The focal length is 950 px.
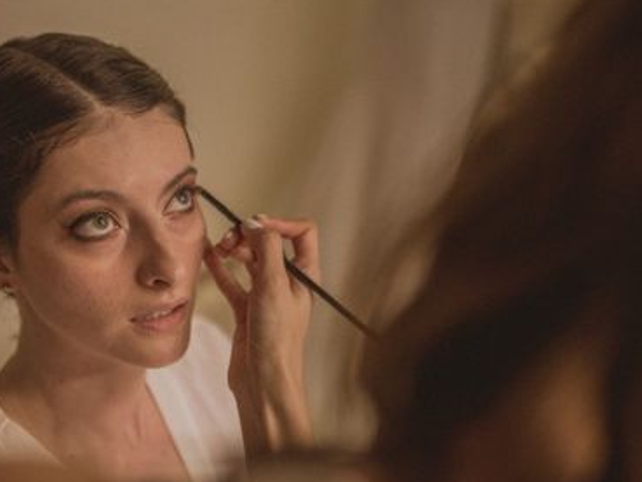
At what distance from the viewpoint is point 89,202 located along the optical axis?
87 cm

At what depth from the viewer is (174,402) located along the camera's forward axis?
1.10 metres

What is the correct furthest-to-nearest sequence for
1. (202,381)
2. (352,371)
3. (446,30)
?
1. (446,30)
2. (202,381)
3. (352,371)

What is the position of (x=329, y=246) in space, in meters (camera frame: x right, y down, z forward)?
(0.01, 0.01, 1.55)

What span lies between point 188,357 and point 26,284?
0.29m

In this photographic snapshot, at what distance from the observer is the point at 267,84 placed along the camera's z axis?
1625 millimetres

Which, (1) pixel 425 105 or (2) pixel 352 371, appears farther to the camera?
(1) pixel 425 105

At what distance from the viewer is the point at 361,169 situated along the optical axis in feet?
4.98

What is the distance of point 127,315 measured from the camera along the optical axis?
921mm

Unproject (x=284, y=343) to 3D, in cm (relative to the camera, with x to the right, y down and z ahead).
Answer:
(-4, 10, 91)

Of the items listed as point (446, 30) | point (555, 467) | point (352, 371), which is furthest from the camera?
point (446, 30)

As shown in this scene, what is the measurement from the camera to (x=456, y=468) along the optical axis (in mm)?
301

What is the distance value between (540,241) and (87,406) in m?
0.80

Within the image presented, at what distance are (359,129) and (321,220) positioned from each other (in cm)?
17

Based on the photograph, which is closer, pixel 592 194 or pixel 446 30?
pixel 592 194

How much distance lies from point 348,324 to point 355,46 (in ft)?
3.75

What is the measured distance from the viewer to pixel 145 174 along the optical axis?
0.89 m

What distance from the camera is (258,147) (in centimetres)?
163

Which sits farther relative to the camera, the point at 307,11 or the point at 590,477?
the point at 307,11

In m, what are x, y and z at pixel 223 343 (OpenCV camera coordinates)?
(-0.12, 0.13, 1.20)

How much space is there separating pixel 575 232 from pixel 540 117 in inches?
1.6

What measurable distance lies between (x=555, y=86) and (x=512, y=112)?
0.07ft

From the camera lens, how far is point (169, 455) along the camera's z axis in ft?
3.49
